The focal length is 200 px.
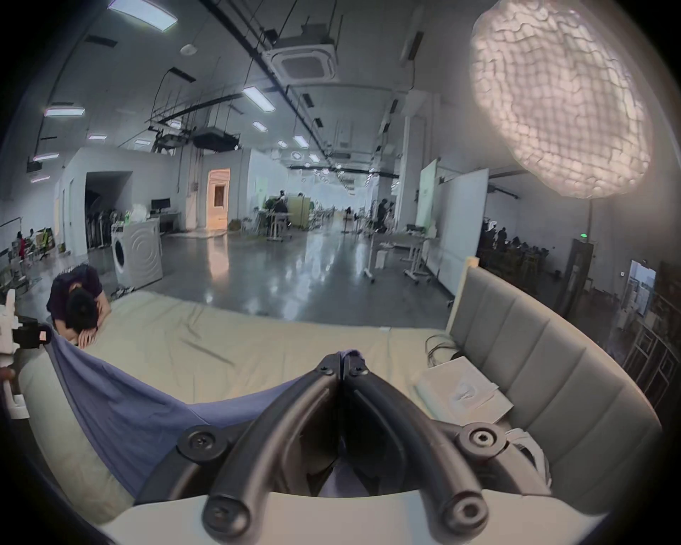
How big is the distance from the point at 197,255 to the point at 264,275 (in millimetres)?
1960

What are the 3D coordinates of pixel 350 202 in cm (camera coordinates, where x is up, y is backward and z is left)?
(247.2, -686.7, -37.6)

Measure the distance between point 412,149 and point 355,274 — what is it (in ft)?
14.37

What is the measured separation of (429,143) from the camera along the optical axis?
4.80 metres

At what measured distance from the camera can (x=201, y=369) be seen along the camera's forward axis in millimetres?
537

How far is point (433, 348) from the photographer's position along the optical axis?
2.601 ft

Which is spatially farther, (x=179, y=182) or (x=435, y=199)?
(x=179, y=182)

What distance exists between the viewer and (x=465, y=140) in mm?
4778

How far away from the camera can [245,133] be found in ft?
18.97

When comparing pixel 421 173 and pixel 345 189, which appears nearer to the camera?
pixel 421 173

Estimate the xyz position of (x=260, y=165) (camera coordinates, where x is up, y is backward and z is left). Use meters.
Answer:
(3.965, -6.411, 2.952)

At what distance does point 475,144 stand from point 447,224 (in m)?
4.55

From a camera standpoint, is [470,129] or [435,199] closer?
[435,199]

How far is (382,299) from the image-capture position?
8.161ft

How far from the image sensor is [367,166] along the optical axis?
6821mm

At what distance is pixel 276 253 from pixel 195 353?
3.71m

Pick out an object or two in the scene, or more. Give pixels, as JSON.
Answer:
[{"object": "padded grey headboard", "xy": [544, 368]}]

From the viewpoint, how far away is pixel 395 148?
6.07 metres
